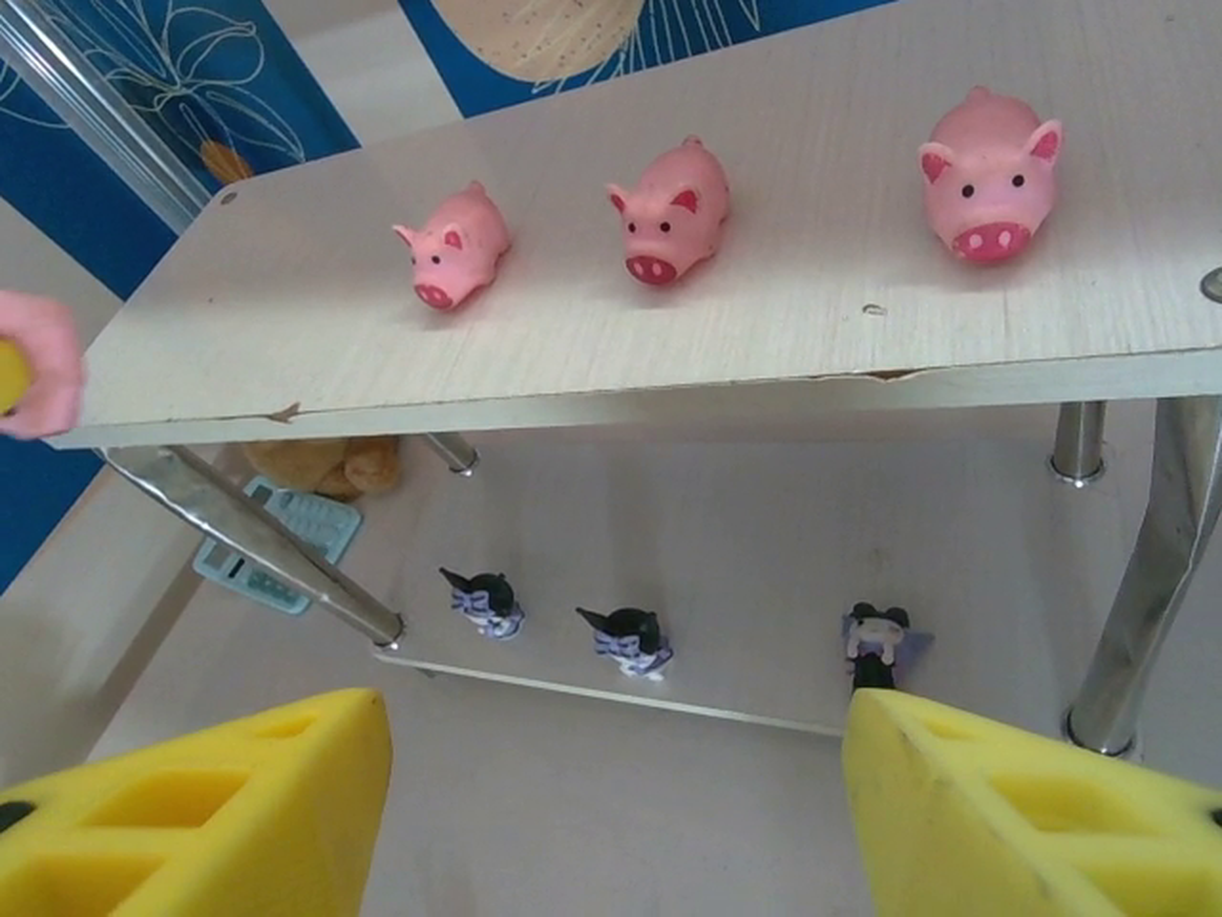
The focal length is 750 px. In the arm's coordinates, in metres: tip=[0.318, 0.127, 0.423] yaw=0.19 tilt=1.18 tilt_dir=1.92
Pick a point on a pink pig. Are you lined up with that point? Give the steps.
Pink pig: at (990, 153)
Where the gripper would land if lowered vertically: (736, 838)
Offset right in the picture ≈ 0.085 m
Offset up in the picture ≈ 0.141 m
Picture right, in the arm's axes = (cos(yaw), sin(yaw)) = (cos(0.19), sin(0.19)) = (0.982, 0.189)
Picture up, in the arm's axes = (-sin(yaw), cos(yaw)) = (-0.189, 0.982)
Move = offset right · picture right + offset up · picture up = 0.085 · (0.982, 0.189) + 0.141 · (-0.189, 0.982) = (0.057, 0.155) m
Target = tip + move = (0.318, 0.127) + (0.057, 0.155) = (0.375, 0.282) m
Length of the move = √(0.057² + 0.155²) = 0.165 m
Lined up (within 0.02 m)? 0.165 ≥ 0.02, so no
